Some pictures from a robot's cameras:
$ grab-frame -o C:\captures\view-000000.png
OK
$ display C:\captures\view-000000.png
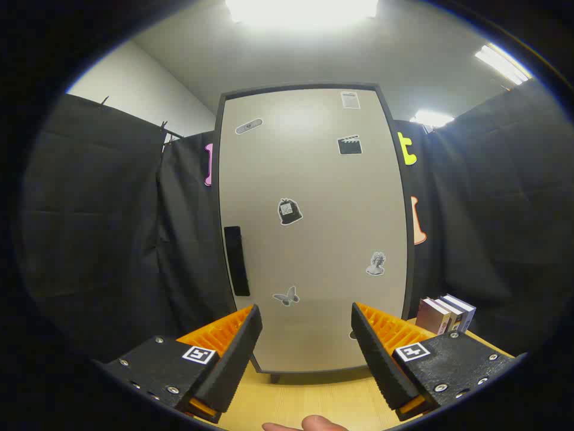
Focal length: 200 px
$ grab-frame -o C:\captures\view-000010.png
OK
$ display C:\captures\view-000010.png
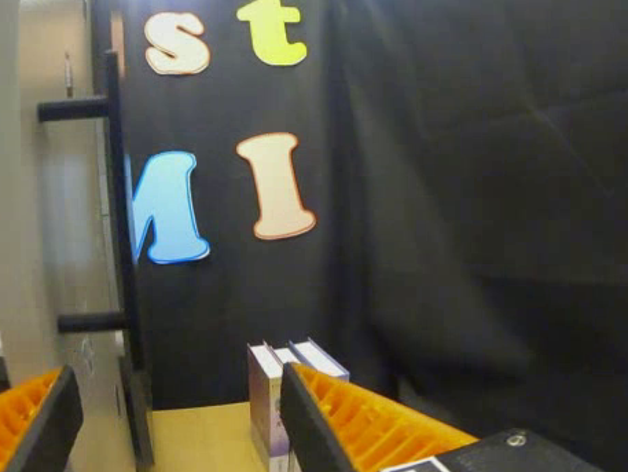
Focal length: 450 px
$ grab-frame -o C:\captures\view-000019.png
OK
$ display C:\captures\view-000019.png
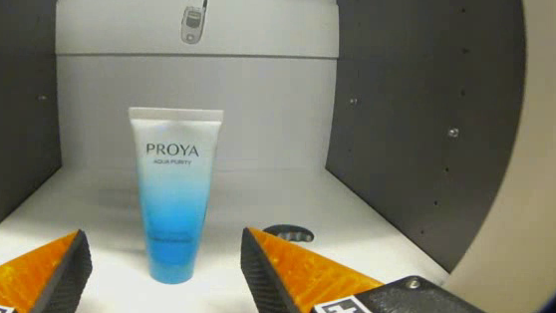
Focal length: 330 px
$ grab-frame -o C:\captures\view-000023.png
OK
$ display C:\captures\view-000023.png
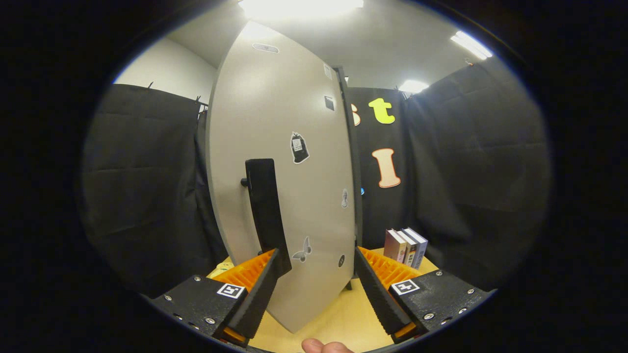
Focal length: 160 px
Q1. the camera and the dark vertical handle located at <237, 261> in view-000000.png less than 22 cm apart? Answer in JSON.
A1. {"estimate": false}

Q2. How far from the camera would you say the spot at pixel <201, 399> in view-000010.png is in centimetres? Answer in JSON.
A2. {"estimate_cm": 113}

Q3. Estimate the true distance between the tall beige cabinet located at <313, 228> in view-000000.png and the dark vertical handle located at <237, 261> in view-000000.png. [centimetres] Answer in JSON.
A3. {"estimate_cm": 16}

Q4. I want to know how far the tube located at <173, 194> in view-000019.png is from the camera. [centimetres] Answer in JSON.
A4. {"estimate_cm": 15}

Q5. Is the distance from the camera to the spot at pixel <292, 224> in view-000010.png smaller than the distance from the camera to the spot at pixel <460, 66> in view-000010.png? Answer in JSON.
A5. {"estimate": false}

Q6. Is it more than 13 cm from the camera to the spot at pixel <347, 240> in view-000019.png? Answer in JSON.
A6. {"estimate": true}

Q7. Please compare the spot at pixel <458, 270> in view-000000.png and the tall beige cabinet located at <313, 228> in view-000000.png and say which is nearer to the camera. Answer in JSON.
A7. {"estimate": "tall beige cabinet located at <313, 228> in view-000000.png"}

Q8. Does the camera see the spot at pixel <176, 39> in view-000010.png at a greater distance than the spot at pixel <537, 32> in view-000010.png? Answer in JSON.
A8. {"estimate": true}

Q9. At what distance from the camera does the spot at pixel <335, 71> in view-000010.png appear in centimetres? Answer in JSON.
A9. {"estimate_cm": 123}

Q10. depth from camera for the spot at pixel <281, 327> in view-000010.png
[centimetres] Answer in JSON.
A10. {"estimate_cm": 117}

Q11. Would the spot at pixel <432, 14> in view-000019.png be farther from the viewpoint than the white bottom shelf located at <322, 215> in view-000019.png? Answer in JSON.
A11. {"estimate": false}

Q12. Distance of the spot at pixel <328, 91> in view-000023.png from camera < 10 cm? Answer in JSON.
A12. {"estimate": false}

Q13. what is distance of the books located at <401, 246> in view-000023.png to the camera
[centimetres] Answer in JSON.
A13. {"estimate_cm": 48}

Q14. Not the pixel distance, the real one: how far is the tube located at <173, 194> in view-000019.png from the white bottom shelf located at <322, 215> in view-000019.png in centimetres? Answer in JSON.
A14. {"estimate_cm": 19}

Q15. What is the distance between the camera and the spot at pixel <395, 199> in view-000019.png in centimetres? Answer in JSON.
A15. {"estimate_cm": 30}

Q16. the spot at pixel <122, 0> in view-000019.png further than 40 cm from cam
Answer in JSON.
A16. {"estimate": false}

